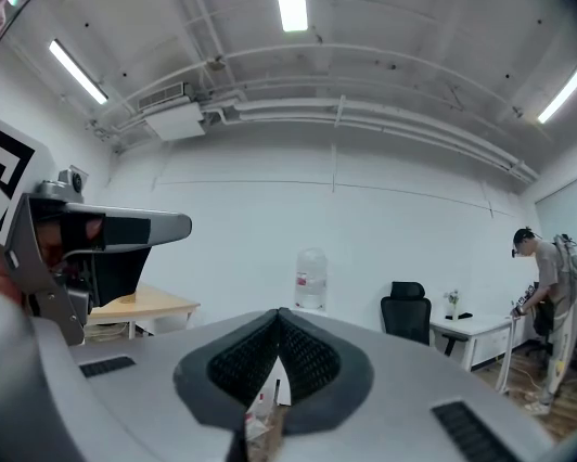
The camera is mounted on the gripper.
Let me check the distance from the surface at 311,78 to the surface at 348,233. Use cm. A rough figure will do. Just the number.
175
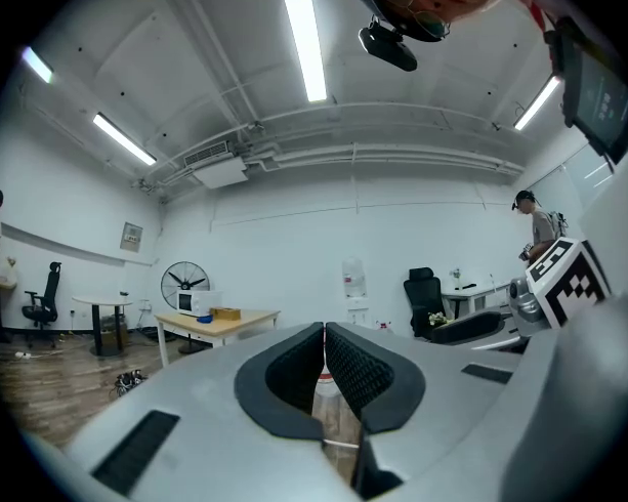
Let me check the distance from the surface at 294,212 to the surface at 195,203. Use cm. A rough figure will do. Just the number.
223
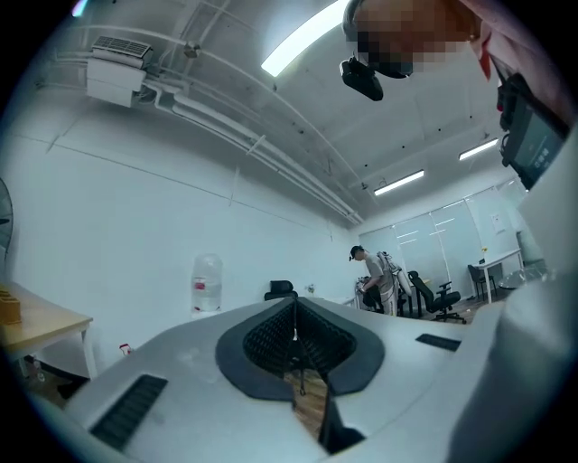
Let me check the distance from the surface at 410,250 to the surface at 243,233. Use cm. A rough figure will do. Just the number.
392
